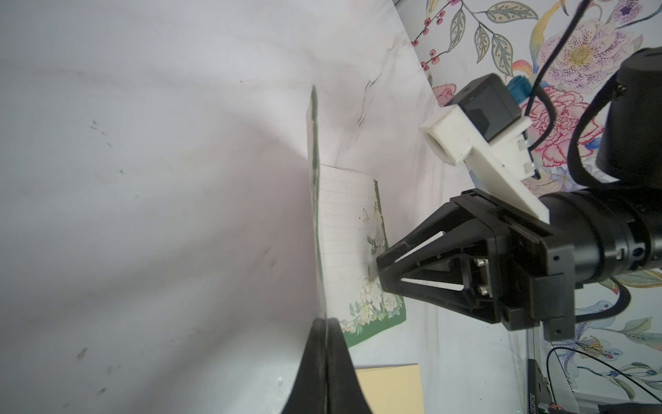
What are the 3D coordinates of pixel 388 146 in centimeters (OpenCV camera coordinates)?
(7.4, -6.4, 28.7)

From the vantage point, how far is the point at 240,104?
0.510ft

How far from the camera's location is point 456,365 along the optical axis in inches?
9.61

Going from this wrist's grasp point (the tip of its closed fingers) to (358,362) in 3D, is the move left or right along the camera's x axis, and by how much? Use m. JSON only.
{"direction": "right", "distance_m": 0.021}

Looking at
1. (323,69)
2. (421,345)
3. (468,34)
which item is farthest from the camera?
(468,34)

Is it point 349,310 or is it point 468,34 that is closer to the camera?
point 349,310

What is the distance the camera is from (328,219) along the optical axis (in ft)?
0.582

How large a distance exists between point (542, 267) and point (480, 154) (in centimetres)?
6.2

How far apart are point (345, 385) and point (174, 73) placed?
0.162 m

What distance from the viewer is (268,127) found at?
6.51 inches

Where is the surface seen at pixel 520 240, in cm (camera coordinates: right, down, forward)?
(10.7, 2.0, 12.9)

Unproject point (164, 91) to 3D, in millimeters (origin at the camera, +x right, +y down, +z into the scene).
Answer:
(-88, -55, 124)

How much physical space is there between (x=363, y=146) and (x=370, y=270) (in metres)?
0.122

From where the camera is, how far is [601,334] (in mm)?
513

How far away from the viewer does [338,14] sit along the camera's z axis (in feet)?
1.005

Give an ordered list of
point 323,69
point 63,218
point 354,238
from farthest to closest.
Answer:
point 323,69, point 354,238, point 63,218

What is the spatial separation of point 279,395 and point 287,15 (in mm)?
284

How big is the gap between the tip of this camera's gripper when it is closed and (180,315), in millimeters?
65

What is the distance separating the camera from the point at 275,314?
0.129 m

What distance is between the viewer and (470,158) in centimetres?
13.7

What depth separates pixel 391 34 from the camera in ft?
1.450

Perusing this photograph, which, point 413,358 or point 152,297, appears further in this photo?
point 413,358

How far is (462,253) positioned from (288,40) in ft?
0.715

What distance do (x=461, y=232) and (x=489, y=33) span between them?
0.563 metres

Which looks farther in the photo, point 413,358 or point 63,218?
point 413,358

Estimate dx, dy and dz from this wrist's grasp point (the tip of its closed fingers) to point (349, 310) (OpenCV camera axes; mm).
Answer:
(15, 21, 69)

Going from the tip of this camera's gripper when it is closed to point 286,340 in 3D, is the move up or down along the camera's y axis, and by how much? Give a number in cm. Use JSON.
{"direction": "down", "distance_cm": 2.2}
